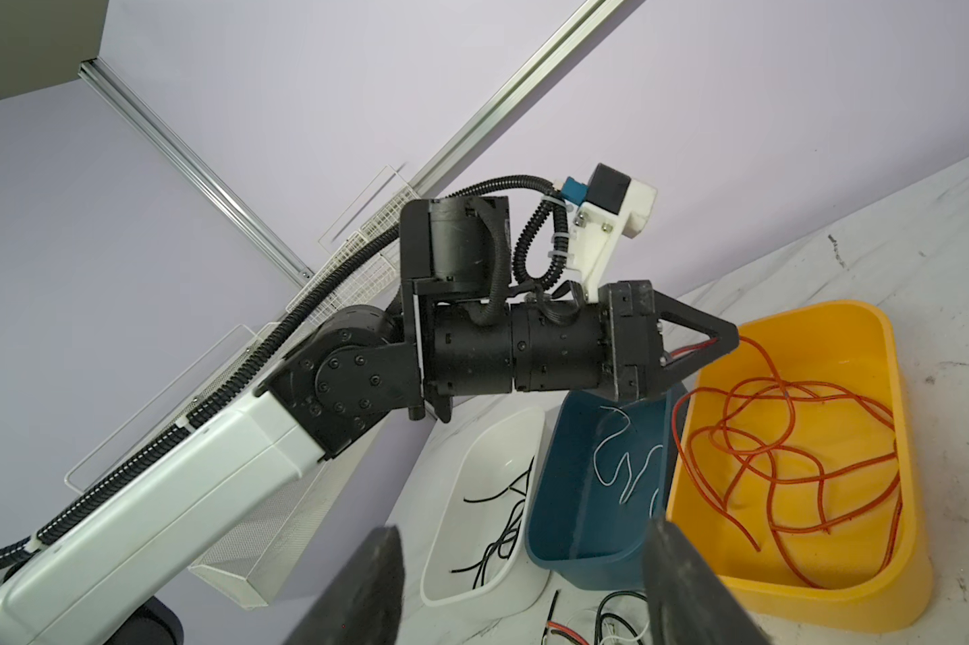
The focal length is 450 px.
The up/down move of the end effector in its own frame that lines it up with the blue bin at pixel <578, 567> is 29.6 centimeters down.
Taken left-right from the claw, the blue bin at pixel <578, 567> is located 5.6 centimeters to the right.
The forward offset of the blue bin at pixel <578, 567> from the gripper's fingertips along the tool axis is 18.8 centimeters.
